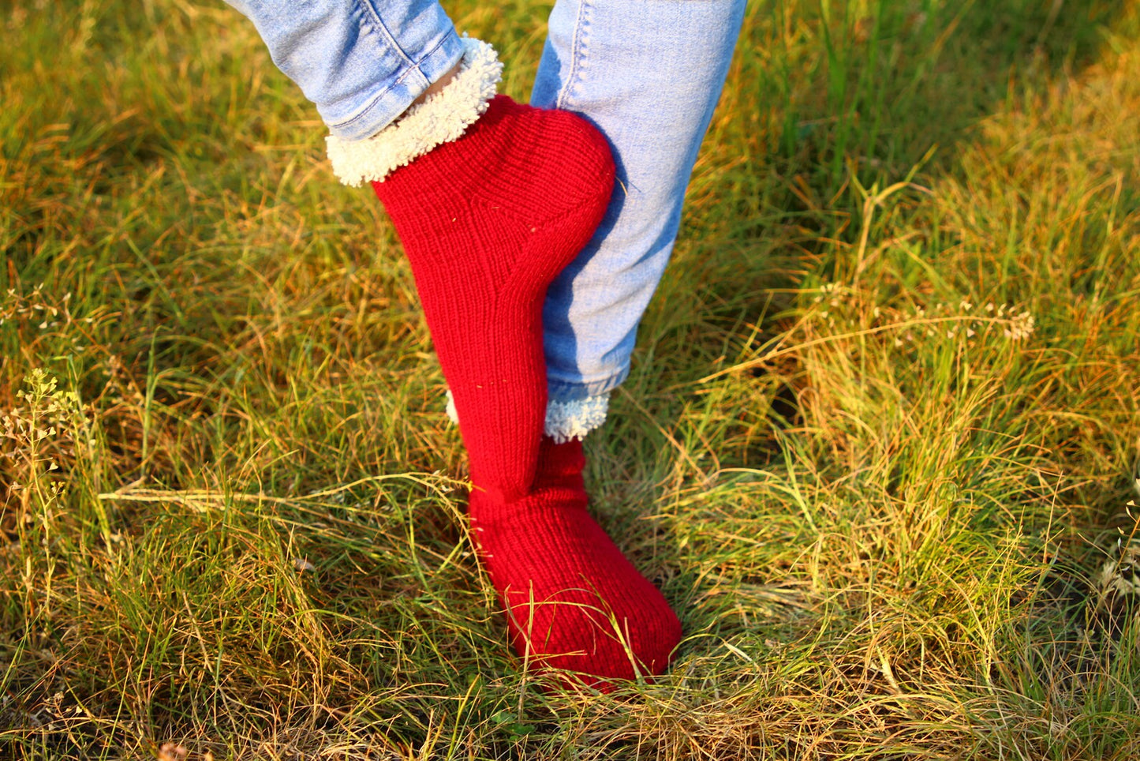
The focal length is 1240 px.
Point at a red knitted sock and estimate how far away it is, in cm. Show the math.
Position in the image: (486, 245)
Opposite edges: (469, 40), (510, 499)
Apparent span = √((510 − 469)² + (499 − 40)²) = 461 px
Actual span ≈ 32.0 cm
Depth = focal length × actual span / apparent span = 1240 × 32.0 / 461 = 86.1 cm
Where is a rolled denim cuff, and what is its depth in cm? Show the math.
Position in the image: (394, 92)
Opposite edges: (334, 135), (461, 45)
Apparent span = √((461 − 334)² + (135 − 45)²) = 156 px
Actual span ≈ 9.9 cm
Depth = focal length × actual span / apparent span = 1240 × 9.9 / 156 = 78.7 cm
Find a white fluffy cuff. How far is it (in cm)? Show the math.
Position in the image: (420, 122)
Opposite edges: (341, 179), (501, 65)
Apparent span = √((501 − 341)² + (179 − 65)²) = 196 px
Actual span ≈ 12.9 cm
Depth = focal length × actual span / apparent span = 1240 × 12.9 / 196 = 81.6 cm
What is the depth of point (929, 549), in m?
0.931
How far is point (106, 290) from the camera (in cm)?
112.9
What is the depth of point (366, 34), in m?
0.761
